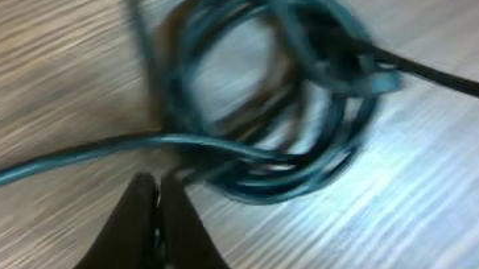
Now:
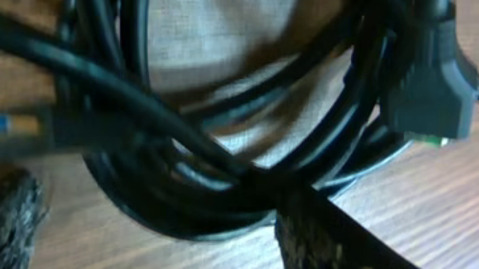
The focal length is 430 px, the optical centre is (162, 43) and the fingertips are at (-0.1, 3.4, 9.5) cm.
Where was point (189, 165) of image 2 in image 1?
[260, 166]
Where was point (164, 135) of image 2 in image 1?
[235, 156]
